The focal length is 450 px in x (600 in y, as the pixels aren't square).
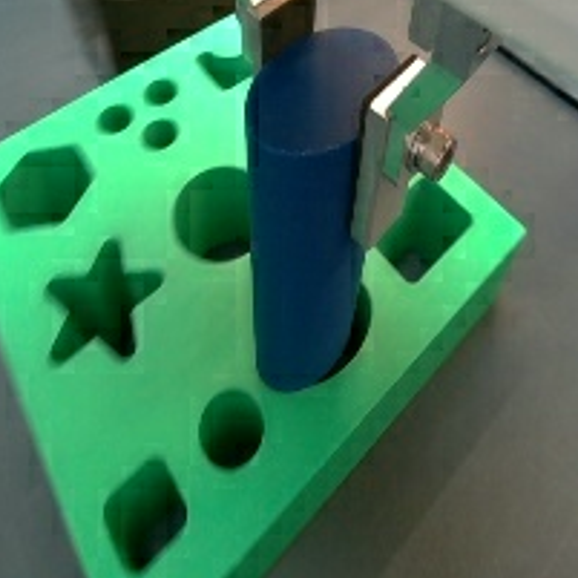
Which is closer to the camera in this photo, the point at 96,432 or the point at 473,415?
the point at 96,432

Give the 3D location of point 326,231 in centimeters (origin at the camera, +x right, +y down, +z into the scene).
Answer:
(1.1, -1.3, 13.4)

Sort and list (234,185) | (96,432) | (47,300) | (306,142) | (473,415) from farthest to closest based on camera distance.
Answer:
(234,185)
(473,415)
(47,300)
(96,432)
(306,142)

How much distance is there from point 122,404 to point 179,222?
8.7 centimetres

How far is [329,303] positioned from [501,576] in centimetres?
13.7

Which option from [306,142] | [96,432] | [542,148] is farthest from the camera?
[542,148]

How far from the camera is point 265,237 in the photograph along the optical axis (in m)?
0.141

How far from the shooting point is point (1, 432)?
24.1 centimetres

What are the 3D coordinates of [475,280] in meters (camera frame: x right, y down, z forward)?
(0.092, -0.003, 0.220)

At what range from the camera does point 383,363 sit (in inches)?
7.91

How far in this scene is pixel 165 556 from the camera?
0.548 feet

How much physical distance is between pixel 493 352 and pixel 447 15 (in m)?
0.201

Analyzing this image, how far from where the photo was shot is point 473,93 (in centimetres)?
36.2

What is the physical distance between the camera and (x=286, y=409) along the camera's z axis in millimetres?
192

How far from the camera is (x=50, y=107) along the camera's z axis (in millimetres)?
359

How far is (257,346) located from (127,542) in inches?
3.23

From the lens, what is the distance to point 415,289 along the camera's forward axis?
0.717 feet

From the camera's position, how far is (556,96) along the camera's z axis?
1.184 feet

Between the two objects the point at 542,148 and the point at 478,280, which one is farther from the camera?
the point at 542,148

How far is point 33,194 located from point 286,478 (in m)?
0.207

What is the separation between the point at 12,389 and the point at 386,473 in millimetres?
205

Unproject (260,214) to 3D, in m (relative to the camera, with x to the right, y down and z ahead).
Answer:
(-0.009, -0.017, 0.137)

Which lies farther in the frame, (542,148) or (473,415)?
(542,148)
